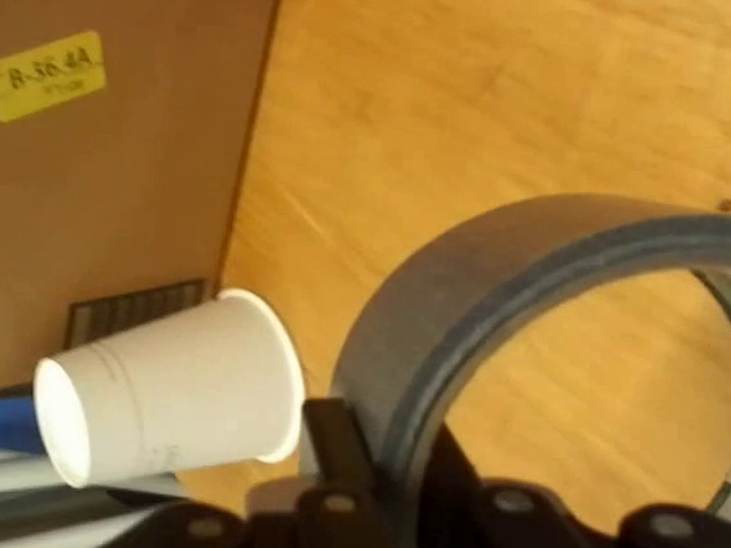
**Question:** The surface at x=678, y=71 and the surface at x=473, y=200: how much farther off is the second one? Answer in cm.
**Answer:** 6.5 centimeters

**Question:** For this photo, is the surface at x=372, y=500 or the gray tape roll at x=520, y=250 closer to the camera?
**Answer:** the surface at x=372, y=500

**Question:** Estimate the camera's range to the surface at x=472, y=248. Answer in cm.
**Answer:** 16.6 centimeters

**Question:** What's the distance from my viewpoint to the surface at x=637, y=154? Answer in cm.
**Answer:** 30.4 centimeters

